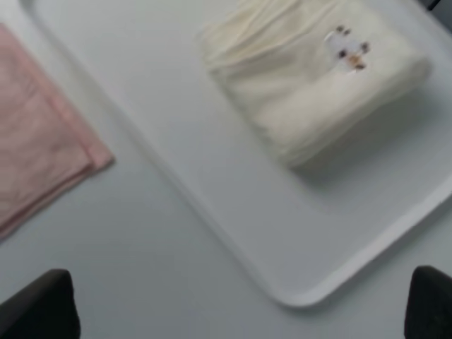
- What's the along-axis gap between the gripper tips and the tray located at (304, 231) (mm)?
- Around 220 millimetres
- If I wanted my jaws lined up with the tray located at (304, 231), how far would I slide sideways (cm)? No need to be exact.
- Right by 7 centimetres
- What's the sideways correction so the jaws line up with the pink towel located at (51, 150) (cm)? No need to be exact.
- Left by 14 centimetres
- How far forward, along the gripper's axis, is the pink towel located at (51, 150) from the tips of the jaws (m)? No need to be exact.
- Around 0.25 metres
